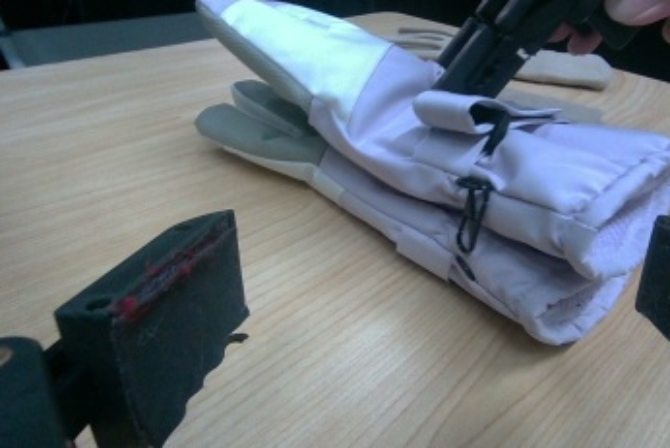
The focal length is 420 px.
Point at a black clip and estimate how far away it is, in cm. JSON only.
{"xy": [477, 185], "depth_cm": 14.5}
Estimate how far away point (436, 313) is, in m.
0.17
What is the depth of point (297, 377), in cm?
14.0
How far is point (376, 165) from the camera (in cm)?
17.4
